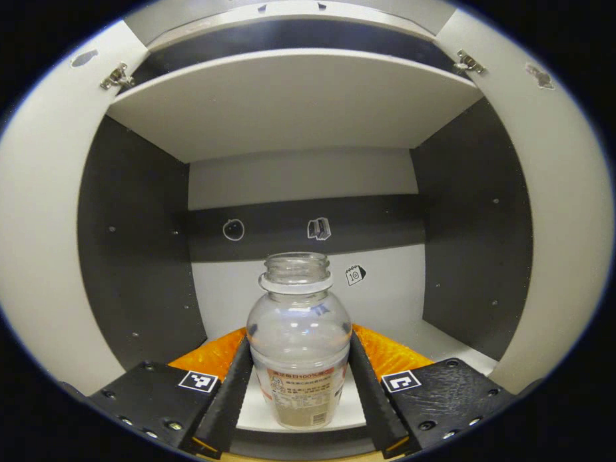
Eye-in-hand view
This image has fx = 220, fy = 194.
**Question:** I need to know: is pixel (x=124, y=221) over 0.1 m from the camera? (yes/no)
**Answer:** yes

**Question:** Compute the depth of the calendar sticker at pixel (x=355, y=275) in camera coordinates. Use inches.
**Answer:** 15.5 in

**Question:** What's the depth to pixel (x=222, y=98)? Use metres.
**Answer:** 0.192 m

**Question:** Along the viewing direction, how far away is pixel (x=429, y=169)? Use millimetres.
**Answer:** 340 mm

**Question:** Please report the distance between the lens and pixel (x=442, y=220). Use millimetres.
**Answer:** 321 mm

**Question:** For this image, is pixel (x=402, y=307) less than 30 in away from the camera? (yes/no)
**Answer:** yes

